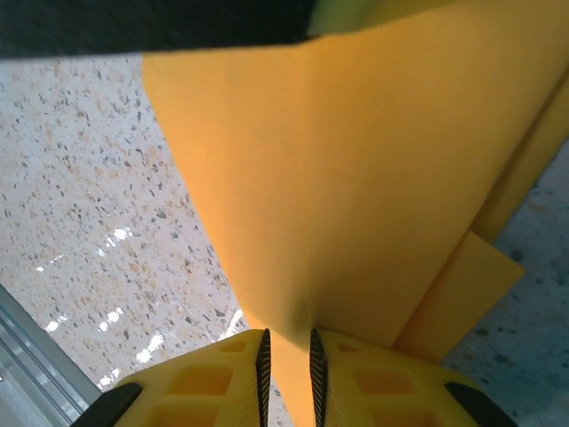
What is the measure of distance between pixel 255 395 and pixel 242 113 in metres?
0.063

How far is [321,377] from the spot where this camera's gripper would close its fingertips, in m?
0.016

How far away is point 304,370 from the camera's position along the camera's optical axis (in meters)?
0.102

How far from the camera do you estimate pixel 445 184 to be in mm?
65

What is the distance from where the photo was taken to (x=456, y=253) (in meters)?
0.068

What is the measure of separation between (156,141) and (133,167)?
16 millimetres

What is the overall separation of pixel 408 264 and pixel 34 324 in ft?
0.797

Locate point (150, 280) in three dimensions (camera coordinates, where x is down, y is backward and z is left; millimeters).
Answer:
(24, -130, 51)

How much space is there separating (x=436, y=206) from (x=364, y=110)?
24mm

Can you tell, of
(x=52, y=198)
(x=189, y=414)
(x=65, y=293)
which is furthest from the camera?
(x=65, y=293)

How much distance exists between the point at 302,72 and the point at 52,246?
6.14 inches

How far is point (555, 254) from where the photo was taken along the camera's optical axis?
6.0cm

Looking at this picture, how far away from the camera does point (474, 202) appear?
0.208 ft

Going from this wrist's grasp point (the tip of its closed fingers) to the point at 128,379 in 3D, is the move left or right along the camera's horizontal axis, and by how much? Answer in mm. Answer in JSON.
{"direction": "left", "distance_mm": 31}

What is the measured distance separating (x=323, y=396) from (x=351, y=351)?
13mm

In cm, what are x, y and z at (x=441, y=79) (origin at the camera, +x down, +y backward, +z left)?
(-2.4, -6.0, -2.7)

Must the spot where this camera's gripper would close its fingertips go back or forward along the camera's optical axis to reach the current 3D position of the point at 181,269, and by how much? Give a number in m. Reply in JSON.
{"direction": "forward", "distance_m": 0.025}

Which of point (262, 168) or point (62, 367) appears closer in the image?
point (262, 168)

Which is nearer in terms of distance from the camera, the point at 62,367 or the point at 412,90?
the point at 412,90

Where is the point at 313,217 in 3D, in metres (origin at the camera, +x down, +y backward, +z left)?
(0.000, -0.083, -0.007)

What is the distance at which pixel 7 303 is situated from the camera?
23.3cm

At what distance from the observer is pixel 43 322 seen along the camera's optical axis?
207 mm

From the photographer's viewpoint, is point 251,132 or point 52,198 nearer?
point 251,132

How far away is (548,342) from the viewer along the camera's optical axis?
65 mm

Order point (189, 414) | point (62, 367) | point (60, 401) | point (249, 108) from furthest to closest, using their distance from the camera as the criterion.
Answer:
point (60, 401) → point (62, 367) → point (249, 108) → point (189, 414)

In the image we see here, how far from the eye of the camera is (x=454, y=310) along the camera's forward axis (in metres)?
0.072

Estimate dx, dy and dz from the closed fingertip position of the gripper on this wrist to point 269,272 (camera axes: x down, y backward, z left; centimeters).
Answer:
(-1.9, -0.3, 0.6)
